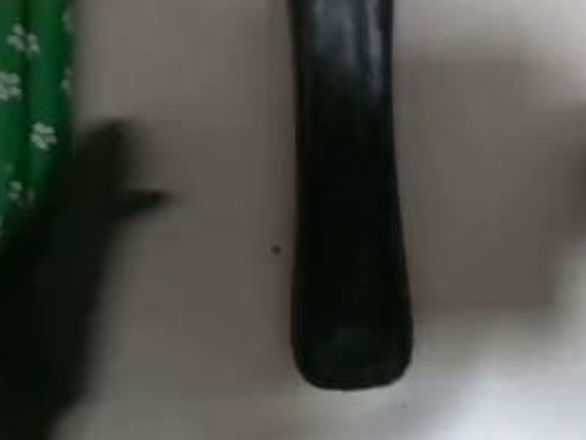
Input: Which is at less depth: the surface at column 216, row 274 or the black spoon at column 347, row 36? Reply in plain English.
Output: Between the black spoon at column 347, row 36 and the surface at column 216, row 274, the nearer to the camera turns out to be the black spoon at column 347, row 36.
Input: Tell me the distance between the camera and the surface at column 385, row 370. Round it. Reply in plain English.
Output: The surface at column 385, row 370 has a depth from the camera of 15 cm.
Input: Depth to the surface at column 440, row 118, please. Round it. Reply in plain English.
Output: The depth of the surface at column 440, row 118 is 14 cm.
